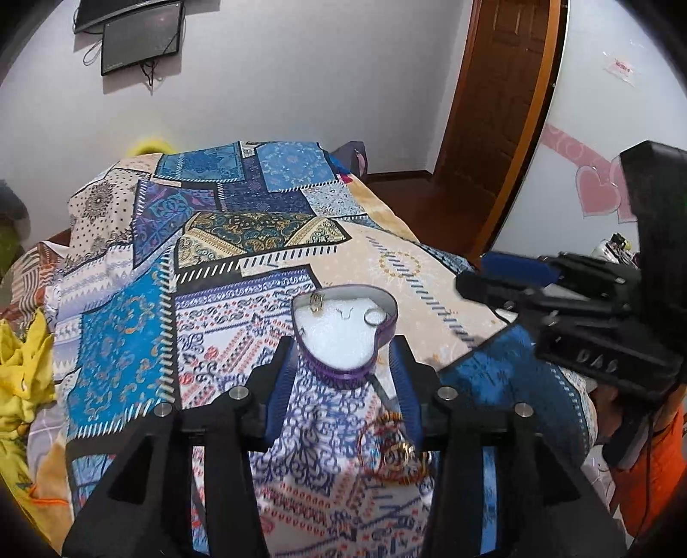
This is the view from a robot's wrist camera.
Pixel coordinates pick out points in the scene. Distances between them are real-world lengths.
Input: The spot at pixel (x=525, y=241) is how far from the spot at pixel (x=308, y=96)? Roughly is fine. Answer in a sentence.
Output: From the spot at pixel (x=308, y=96) to the spot at pixel (x=525, y=241) it is 1346 millimeters.
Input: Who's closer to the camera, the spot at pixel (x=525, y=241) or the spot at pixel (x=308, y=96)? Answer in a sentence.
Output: Of the spot at pixel (x=525, y=241) and the spot at pixel (x=308, y=96), the lower depth value goes to the spot at pixel (x=525, y=241).
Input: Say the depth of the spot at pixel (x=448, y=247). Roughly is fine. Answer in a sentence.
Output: From the lens, the spot at pixel (x=448, y=247) is about 1514 millimeters away.
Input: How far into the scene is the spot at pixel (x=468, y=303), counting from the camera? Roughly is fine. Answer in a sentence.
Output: From where the picture was taken, the spot at pixel (x=468, y=303) is about 281 millimeters away.
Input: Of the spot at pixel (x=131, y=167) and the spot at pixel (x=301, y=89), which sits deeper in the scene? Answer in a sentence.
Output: Of the spot at pixel (x=131, y=167) and the spot at pixel (x=301, y=89), the camera is farther from the spot at pixel (x=301, y=89).
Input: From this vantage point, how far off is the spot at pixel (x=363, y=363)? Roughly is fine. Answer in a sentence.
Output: From the viewpoint of this photo, the spot at pixel (x=363, y=363) is 194 millimeters away.
